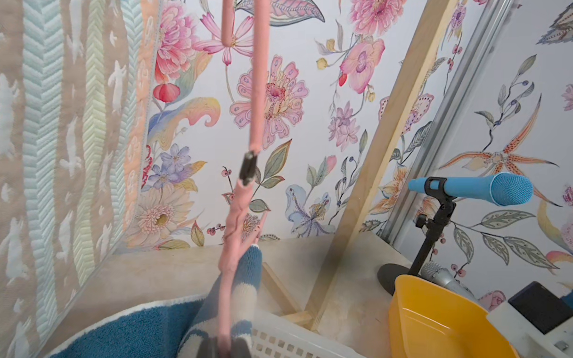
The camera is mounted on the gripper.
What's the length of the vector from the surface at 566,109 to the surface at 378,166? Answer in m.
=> They're about 0.520 m apart.
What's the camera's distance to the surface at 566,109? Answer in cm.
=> Roughly 70.3 cm.
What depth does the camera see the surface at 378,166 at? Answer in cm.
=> About 39.5 cm from the camera.
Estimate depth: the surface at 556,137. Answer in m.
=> Depth: 0.712 m.
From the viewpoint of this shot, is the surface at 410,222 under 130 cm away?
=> yes
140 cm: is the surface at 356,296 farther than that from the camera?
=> no
